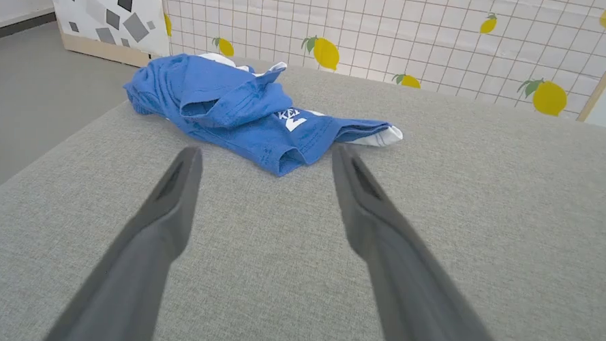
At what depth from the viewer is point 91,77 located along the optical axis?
1137 millimetres

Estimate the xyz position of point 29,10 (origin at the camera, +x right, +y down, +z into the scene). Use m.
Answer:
(-1.358, -0.790, 1.382)

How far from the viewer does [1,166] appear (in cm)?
75.7

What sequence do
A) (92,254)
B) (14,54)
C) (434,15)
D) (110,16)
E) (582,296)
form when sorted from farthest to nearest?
(14,54) → (110,16) → (434,15) → (582,296) → (92,254)

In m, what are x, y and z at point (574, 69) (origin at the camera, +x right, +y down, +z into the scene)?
(0.648, -0.244, 0.851)

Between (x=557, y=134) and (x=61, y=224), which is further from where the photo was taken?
(x=557, y=134)

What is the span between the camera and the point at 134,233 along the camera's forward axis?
7.2cm

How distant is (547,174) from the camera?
345 millimetres

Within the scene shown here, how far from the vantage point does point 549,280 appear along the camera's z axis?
253mm

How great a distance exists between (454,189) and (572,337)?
0.123m

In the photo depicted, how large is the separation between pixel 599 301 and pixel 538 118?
0.897 ft

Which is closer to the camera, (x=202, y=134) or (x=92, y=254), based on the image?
(x=92, y=254)

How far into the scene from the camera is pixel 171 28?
41.50 inches

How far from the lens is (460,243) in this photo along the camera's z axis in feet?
0.876

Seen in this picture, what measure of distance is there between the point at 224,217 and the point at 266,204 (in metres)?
0.036

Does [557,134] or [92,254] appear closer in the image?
[92,254]

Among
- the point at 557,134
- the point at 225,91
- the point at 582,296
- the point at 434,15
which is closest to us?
the point at 582,296

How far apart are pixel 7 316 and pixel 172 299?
105 millimetres

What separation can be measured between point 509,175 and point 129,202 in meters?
0.341

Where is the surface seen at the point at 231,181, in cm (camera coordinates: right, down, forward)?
(-6.3, 0.9, 28.9)

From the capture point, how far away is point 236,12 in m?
0.966

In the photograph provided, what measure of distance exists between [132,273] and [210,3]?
1086mm

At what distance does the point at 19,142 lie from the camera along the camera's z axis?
0.830 m
